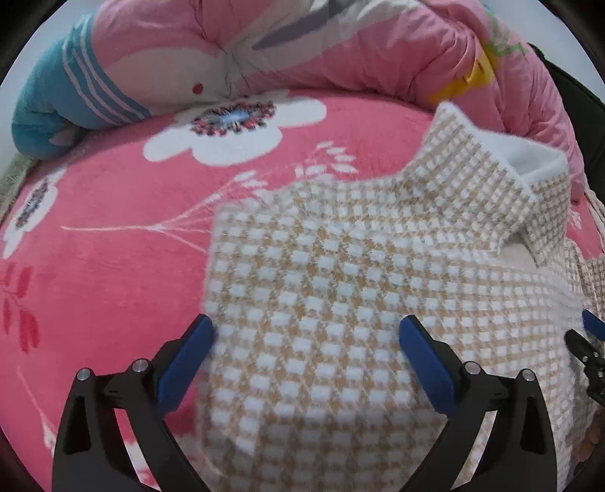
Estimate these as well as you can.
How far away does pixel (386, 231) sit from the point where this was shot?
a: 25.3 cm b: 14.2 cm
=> b
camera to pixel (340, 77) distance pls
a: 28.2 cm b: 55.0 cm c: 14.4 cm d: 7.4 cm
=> a
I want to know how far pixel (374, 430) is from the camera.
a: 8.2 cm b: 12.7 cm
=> a
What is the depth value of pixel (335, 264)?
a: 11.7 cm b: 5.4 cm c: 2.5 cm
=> a
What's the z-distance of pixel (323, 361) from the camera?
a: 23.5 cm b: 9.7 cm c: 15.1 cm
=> b
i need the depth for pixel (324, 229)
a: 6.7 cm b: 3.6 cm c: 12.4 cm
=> c
